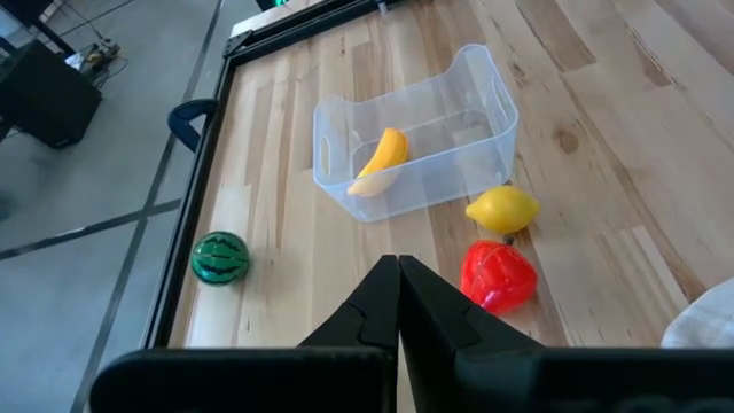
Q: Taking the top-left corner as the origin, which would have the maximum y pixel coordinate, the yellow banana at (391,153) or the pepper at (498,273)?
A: the pepper
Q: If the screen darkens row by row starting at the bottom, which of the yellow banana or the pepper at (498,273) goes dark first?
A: the pepper
